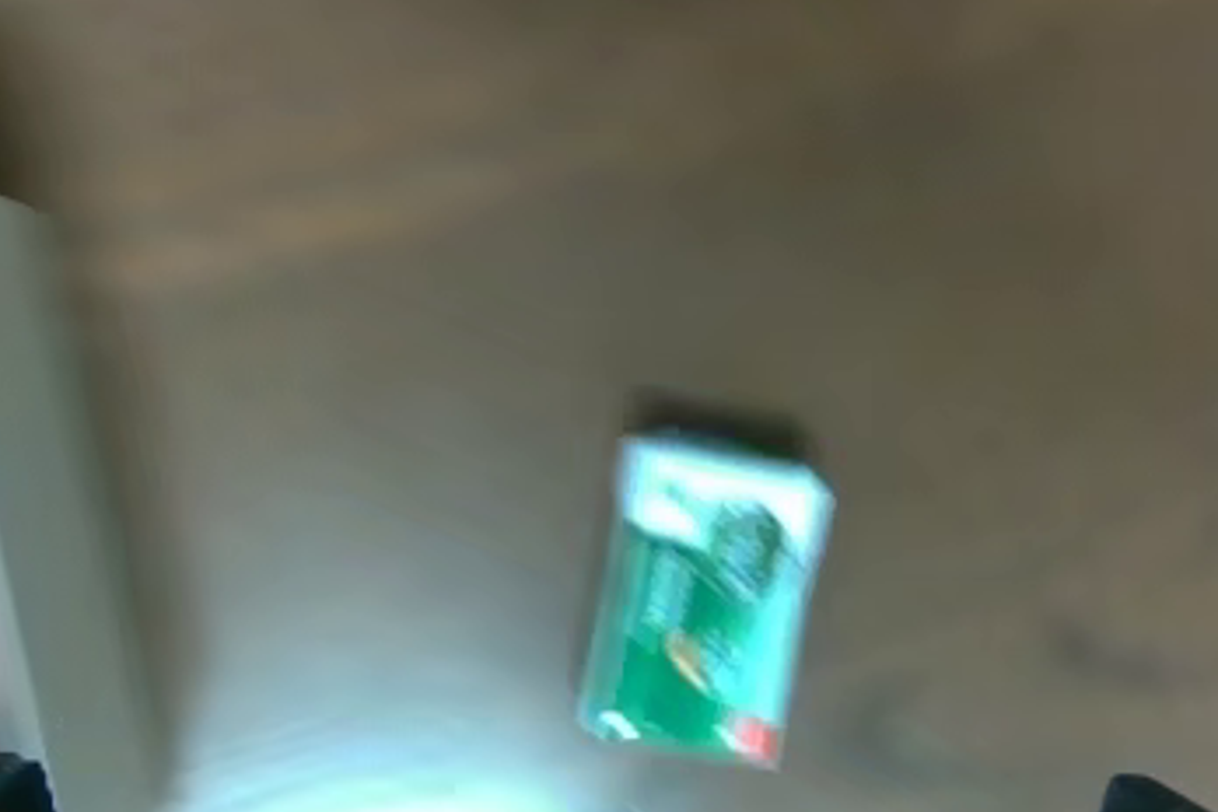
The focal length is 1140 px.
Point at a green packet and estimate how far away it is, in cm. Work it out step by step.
Location: (719, 505)
Opposite edges: (681, 751), (731, 447)
Size in pixels = √((731 - 681)² + (751 - 447)²) = 308 px
Real size ≈ 9.1 cm
Distance = focal length · real size / size in pixels = 1140 · 9.1 / 308 = 33.7 cm
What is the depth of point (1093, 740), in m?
0.37
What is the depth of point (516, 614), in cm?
35.2
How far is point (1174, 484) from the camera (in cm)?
36.6
